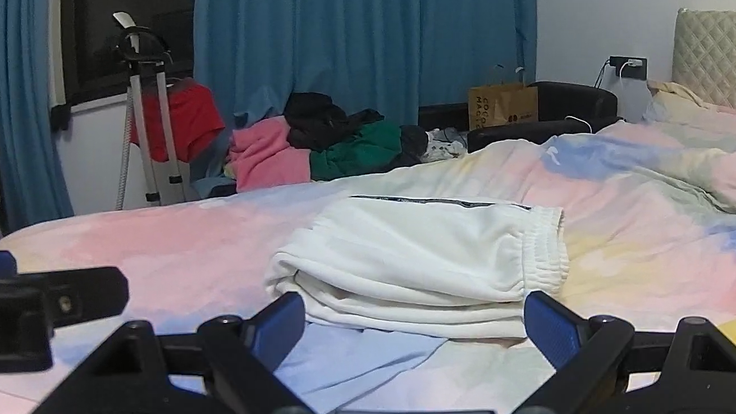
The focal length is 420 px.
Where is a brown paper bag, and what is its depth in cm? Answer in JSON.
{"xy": [497, 104], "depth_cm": 163.7}
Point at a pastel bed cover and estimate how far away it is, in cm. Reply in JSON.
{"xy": [709, 211], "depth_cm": 62.3}
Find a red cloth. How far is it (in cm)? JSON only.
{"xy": [197, 122], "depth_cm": 133.5}
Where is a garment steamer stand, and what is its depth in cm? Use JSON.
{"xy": [128, 46], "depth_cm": 99.5}
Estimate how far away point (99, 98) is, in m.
1.483
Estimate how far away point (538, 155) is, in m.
0.896
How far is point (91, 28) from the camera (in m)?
1.417
